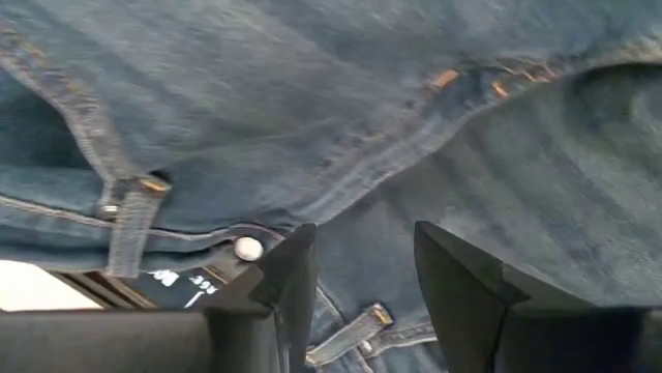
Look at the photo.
Q1. i need the depth for the surface at (260, 270)
A1. 2.8 inches

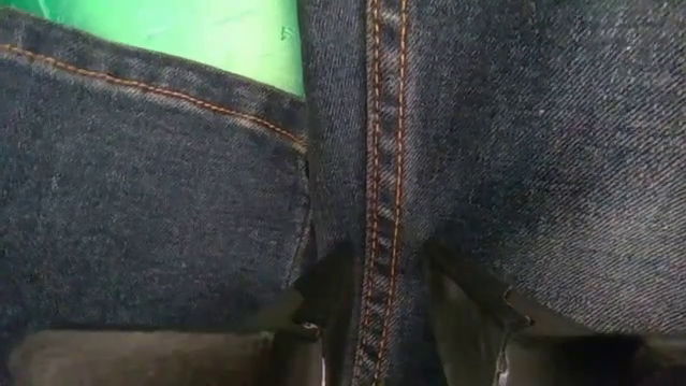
Q2. i need the depth for the surface at (209, 149)
A2. 4.5 inches

